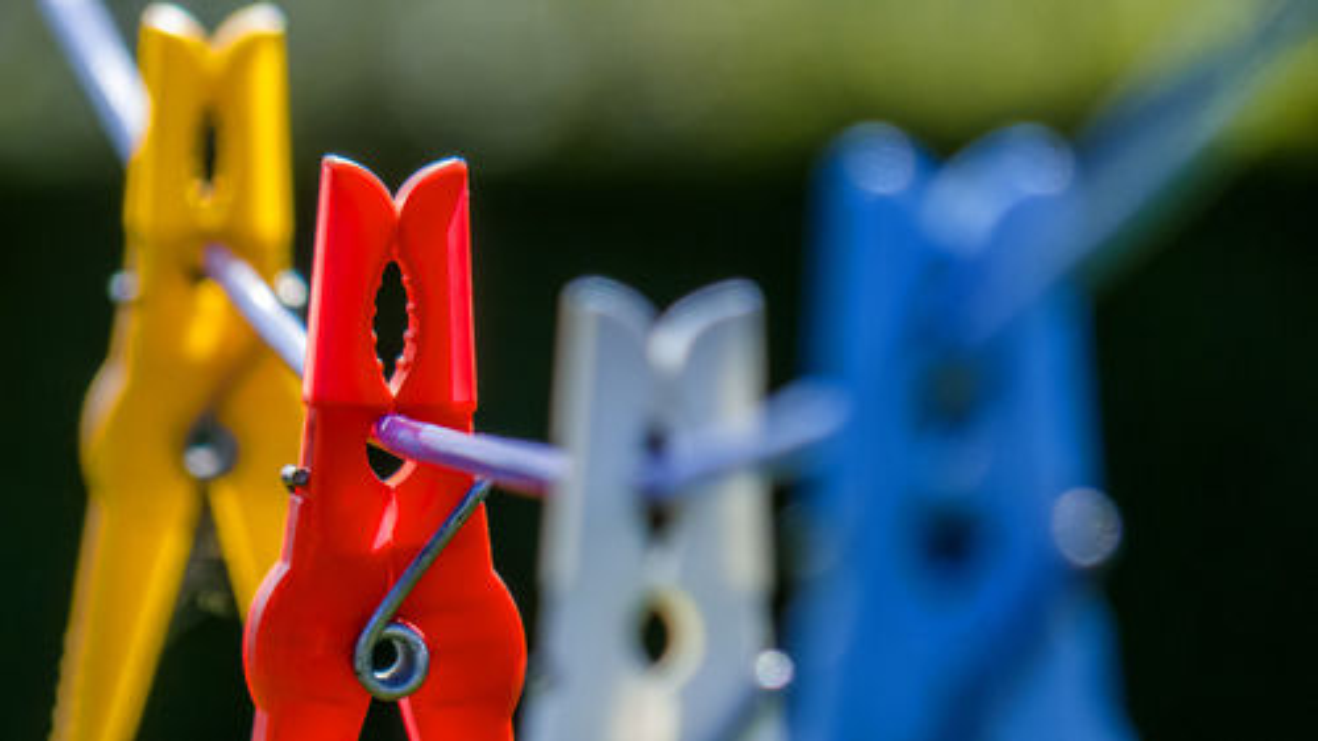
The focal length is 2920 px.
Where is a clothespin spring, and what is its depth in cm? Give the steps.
Pixel: (396, 631)
Edges: (372, 694), (475, 481)
Apparent size = √((475 − 372)² + (694 − 481)²) = 237 px
Real size ≈ 2.1 cm
Depth = focal length × real size / apparent size = 2920 × 2.1 / 237 = 25.9 cm
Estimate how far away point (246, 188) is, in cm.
29.7
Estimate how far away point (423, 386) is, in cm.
26.0
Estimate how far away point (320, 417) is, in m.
0.260
